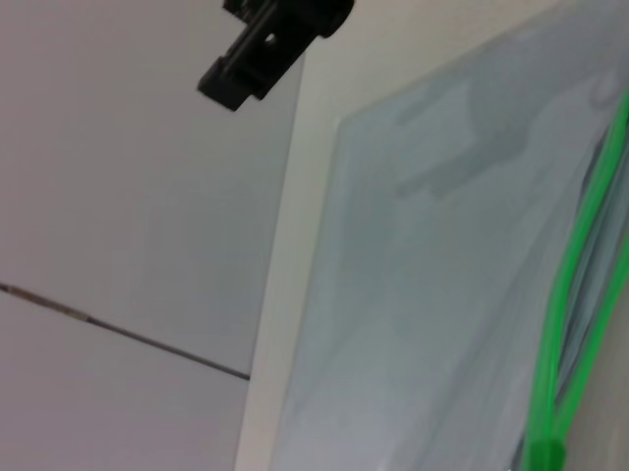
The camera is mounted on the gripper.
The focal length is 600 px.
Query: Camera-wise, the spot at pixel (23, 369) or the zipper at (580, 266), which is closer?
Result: The zipper at (580, 266) is in front.
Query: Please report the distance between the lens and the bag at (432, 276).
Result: It's about 31.3 cm away.
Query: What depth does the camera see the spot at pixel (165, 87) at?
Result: Roughly 44.0 cm from the viewpoint.
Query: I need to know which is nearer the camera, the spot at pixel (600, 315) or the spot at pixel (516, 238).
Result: The spot at pixel (600, 315) is closer to the camera.
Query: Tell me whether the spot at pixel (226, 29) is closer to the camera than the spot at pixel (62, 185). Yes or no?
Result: no
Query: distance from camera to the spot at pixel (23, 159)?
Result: Maybe 34.5 cm.
